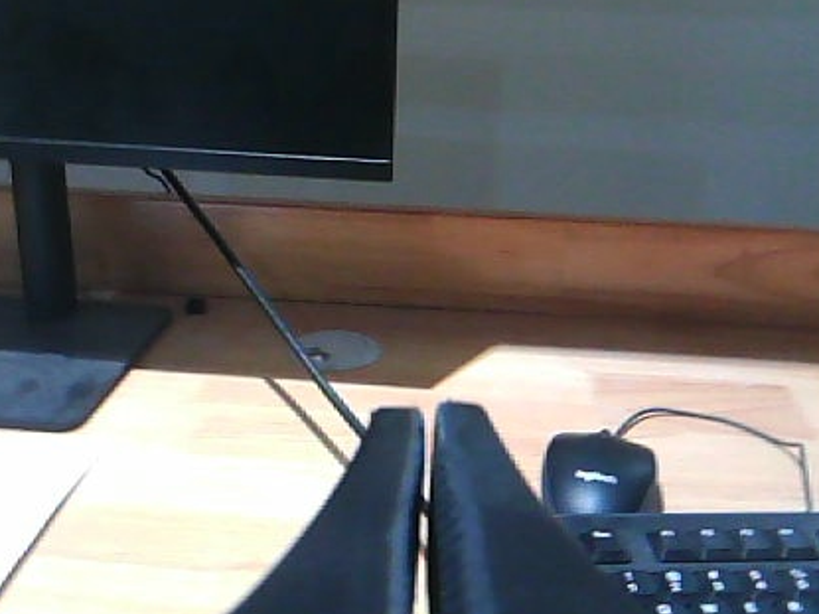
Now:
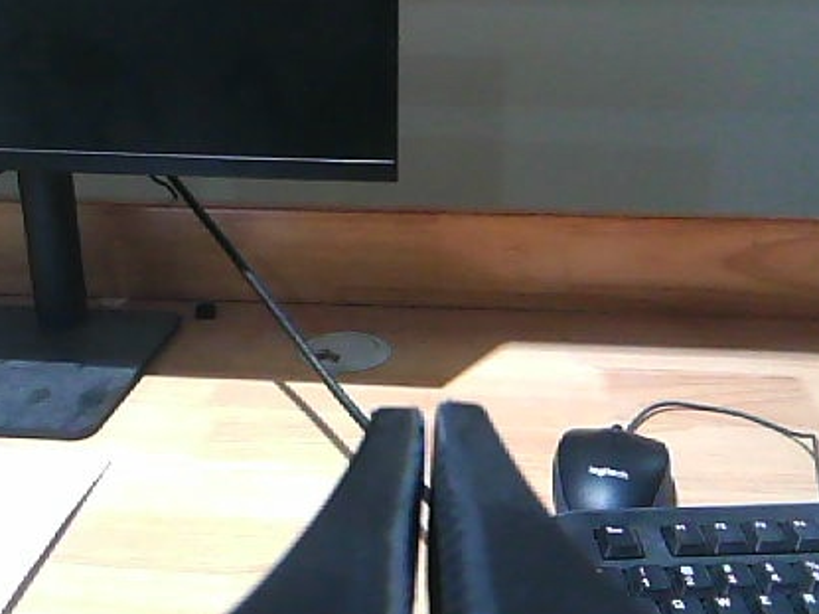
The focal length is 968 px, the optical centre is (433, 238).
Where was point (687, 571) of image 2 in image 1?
[674, 577]
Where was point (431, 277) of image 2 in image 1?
[422, 277]
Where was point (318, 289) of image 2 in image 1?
[309, 286]
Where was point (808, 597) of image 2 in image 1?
[792, 605]
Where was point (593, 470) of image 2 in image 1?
[580, 475]
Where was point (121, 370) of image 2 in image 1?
[109, 363]
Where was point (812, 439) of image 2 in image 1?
[799, 448]
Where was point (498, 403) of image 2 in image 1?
[493, 405]
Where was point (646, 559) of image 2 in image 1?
[633, 564]
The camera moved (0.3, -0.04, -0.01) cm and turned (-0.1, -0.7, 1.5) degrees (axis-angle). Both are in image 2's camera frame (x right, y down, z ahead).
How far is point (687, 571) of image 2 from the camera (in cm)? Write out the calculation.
Match in image 1: (674, 577)
Lens distortion: small
Without the rotation = (674, 577) rotated by (0.1, 0.7, -1.5) degrees = (695, 570)
Parallax in x = 695 - 687 = 8 px, too small to triangulate
Depth by eye ~ 41.7 cm
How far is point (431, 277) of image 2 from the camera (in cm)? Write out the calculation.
Match in image 1: (422, 277)
Lens distortion: small
Without the rotation = (422, 277) rotated by (0.1, 0.7, -1.5) degrees = (435, 275)
Parallax in x = 435 - 431 = 4 px, too small to triangulate
Depth by eye ~ 76.5 cm
